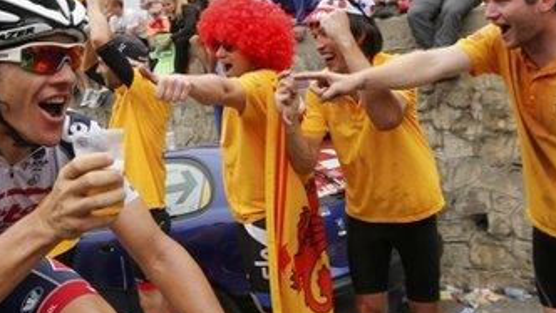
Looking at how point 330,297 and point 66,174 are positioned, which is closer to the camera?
point 66,174

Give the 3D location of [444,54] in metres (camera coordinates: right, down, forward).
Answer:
(0.73, -0.44, 2.85)

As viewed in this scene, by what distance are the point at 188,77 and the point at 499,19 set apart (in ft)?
4.75

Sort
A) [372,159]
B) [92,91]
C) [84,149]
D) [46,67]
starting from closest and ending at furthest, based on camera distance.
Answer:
1. [84,149]
2. [46,67]
3. [372,159]
4. [92,91]

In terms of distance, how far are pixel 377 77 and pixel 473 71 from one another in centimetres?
46

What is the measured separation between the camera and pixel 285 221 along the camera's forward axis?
10.6ft

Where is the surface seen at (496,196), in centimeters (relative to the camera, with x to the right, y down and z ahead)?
(199, 36, 589)

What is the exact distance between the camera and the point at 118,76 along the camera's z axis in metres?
3.96

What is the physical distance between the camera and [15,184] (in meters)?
2.36

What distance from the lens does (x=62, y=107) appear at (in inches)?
83.9

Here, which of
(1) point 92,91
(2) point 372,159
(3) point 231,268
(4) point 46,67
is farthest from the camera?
(1) point 92,91

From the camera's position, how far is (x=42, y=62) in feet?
6.79

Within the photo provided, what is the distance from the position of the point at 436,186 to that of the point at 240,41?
1.36 metres

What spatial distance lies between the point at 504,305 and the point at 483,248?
27.5 inches

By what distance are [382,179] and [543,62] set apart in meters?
0.94

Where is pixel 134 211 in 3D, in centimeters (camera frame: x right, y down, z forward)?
(-50, 20, 237)

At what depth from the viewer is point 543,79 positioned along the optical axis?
2551 mm

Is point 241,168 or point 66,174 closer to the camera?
point 66,174

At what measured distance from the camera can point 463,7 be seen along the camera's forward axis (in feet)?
19.8

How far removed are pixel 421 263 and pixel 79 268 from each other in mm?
2754

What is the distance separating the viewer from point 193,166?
16.0 ft

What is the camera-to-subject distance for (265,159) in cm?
338

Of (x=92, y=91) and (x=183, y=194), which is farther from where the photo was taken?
(x=92, y=91)
